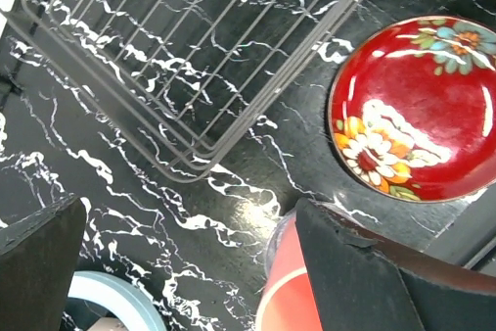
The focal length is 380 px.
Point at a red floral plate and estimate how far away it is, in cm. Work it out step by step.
Position in the image: (417, 115)
Endpoints: (418, 19), (418, 201)
Size in the image = 201 − 19 = 182 px
True size ≈ 15.5 cm
Distance from the camera = focal length × true size ÷ size in the image = 380 × 15.5 ÷ 182 = 32.4 cm
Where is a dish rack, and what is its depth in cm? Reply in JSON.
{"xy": [180, 19], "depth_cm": 39.3}
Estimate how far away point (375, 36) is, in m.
0.33
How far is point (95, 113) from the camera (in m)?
0.42
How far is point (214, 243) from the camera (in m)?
0.40
